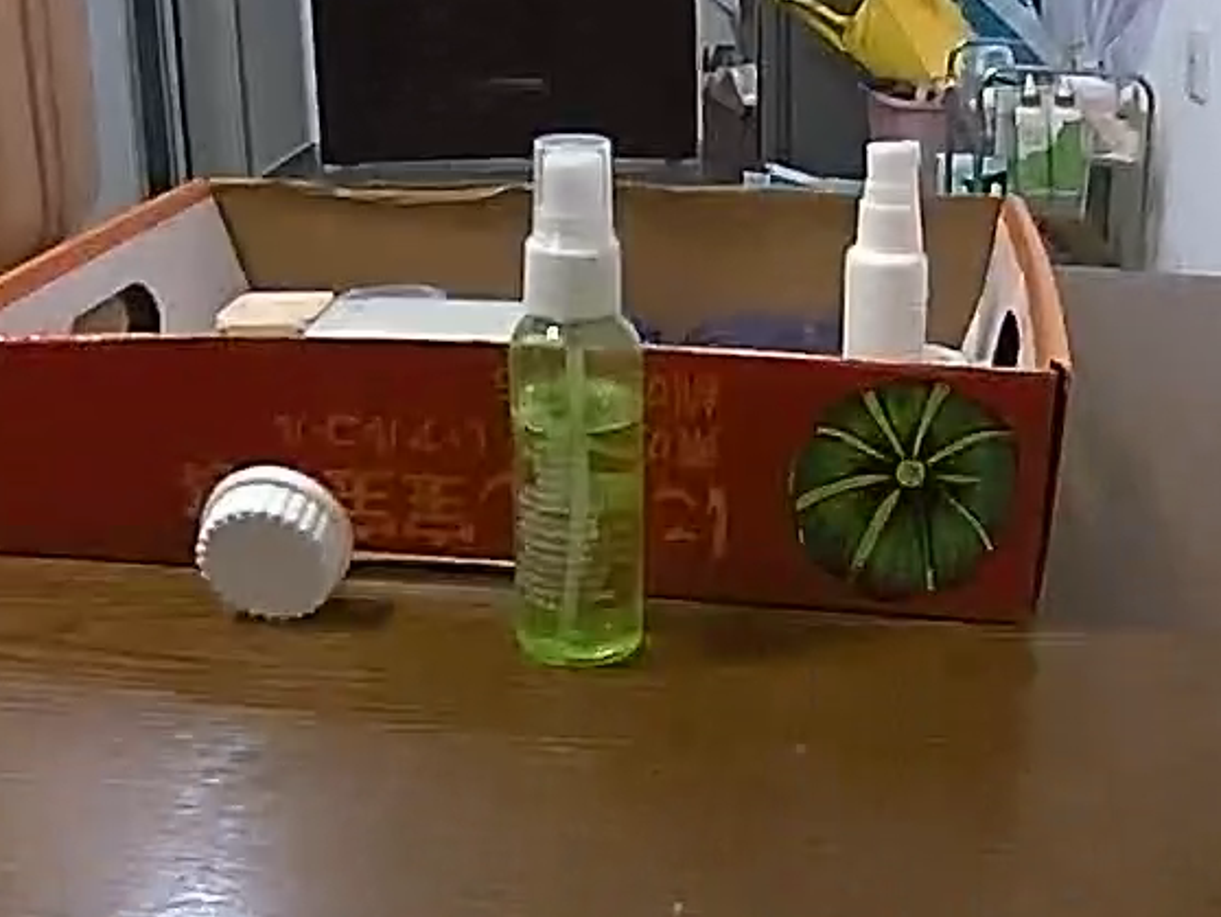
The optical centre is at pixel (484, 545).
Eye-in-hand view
Q: The camera defines the axes x right, y down, z forward. What's the position of the white round jar relative to it in centimetres?
A: [-5.6, -2.1, 42.4]
